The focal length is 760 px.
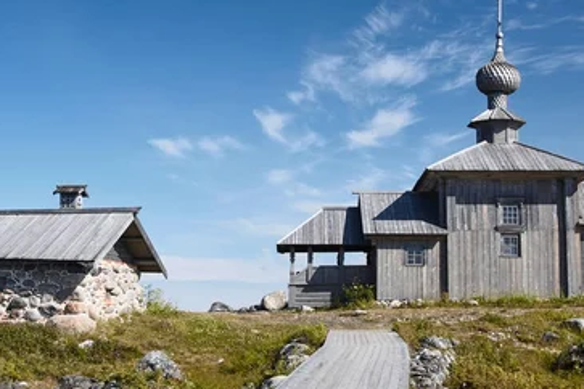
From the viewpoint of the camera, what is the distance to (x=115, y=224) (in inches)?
953

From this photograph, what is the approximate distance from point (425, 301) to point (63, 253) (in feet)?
49.4

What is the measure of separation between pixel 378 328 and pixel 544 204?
12941 mm

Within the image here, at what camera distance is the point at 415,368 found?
16054mm

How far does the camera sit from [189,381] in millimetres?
16711

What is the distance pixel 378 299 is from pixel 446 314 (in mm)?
5937

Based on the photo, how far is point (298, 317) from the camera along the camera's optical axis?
27.1 metres

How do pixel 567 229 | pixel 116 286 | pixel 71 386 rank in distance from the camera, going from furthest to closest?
pixel 567 229
pixel 116 286
pixel 71 386

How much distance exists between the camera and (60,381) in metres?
17.0

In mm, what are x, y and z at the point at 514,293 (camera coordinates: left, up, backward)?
(-9501, -4228, -31761)

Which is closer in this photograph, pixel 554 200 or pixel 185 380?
pixel 185 380

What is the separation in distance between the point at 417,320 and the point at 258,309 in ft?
41.0

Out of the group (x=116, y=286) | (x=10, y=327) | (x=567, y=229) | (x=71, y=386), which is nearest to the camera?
(x=71, y=386)

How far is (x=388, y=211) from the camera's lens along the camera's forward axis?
33.5 meters

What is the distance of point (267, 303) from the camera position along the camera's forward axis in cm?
3384

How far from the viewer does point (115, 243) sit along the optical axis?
2423 centimetres

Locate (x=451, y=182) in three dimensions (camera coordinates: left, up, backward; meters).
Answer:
(-6.89, 0.51, -32.51)

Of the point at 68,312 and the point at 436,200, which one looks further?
the point at 436,200

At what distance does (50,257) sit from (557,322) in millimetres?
15620

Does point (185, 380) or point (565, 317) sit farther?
point (565, 317)

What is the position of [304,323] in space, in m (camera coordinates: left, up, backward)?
(-0.43, -4.27, -24.68)

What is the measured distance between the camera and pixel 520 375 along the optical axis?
664 inches

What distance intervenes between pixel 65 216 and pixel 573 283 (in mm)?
20807
